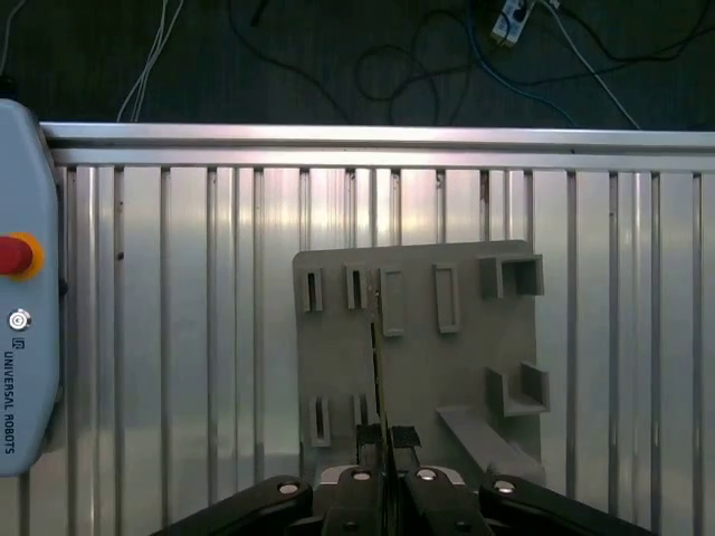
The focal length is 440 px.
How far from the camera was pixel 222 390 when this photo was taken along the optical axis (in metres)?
0.381

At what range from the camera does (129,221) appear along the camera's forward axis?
1.242 feet

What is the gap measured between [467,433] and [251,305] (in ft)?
0.667

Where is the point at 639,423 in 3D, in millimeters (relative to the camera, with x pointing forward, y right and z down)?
(396, 257, 135)

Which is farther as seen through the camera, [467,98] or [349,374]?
[467,98]

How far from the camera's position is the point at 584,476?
394mm

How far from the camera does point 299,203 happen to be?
0.388m

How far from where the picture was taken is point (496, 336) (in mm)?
384

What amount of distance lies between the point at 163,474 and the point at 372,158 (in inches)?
12.97

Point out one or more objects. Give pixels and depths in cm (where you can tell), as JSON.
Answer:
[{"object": "grey holder plate", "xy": [469, 356], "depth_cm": 38.2}, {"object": "red button", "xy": [12, 256]}]

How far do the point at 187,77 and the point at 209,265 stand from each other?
1028mm

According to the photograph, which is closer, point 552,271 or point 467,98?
point 552,271

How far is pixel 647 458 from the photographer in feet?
1.299

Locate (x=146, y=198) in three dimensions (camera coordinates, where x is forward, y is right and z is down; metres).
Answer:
(0.379, -0.180, -0.066)

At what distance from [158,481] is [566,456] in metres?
0.362

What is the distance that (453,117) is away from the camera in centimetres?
123.5

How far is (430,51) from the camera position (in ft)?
4.032
